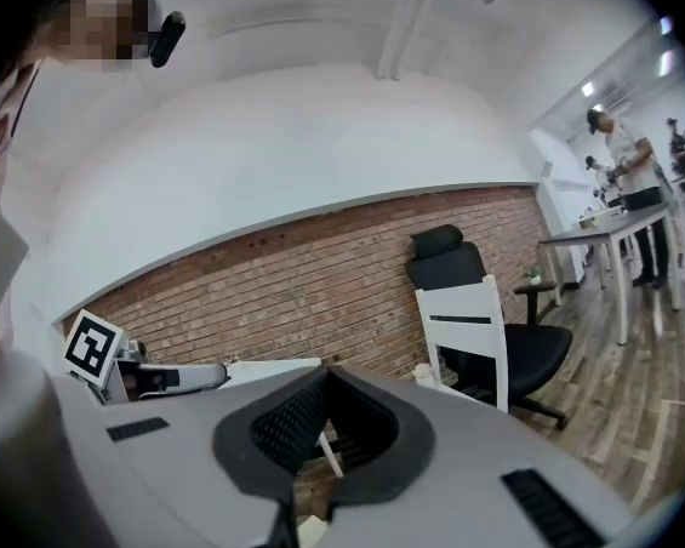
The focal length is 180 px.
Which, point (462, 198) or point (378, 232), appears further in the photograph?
point (462, 198)

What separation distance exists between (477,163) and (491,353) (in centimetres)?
157.5

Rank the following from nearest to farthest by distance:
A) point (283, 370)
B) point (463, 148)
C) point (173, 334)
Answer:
point (283, 370) < point (173, 334) < point (463, 148)

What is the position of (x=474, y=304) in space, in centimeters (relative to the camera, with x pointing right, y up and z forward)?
(39.9, -9.0, 48.4)

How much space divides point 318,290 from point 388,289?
41.2cm

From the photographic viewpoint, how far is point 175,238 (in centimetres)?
78.5

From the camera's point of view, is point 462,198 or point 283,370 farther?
point 462,198

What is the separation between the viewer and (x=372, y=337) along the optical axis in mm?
1006

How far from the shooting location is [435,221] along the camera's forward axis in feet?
3.954

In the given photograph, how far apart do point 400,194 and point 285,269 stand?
0.844 m

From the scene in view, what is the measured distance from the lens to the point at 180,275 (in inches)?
34.71

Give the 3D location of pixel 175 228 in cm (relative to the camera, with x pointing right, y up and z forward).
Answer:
(-93.5, 26.5, 79.1)

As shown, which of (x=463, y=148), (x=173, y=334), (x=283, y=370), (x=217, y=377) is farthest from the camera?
(x=463, y=148)

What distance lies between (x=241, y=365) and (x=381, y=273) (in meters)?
0.878

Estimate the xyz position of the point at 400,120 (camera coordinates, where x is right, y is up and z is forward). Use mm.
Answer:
(458, 1186, 1157)

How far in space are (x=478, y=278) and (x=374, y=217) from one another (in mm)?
728

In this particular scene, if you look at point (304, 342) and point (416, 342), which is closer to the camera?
point (304, 342)

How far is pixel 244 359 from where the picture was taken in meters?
0.873

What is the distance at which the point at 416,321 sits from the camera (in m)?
1.062

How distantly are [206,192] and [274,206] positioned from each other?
433mm

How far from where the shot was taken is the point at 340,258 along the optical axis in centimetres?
105.2

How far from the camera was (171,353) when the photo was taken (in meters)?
0.795

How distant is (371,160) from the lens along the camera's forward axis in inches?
41.05
